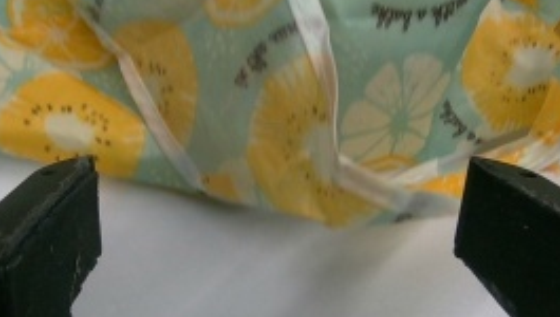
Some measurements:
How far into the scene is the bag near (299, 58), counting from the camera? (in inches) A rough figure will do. 5 inches
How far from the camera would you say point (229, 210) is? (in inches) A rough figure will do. 6 inches
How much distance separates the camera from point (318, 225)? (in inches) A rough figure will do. 6 inches
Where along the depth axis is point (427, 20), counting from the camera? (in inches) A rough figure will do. 5 inches
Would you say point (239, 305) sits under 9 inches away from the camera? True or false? true
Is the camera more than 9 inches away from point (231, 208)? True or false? false
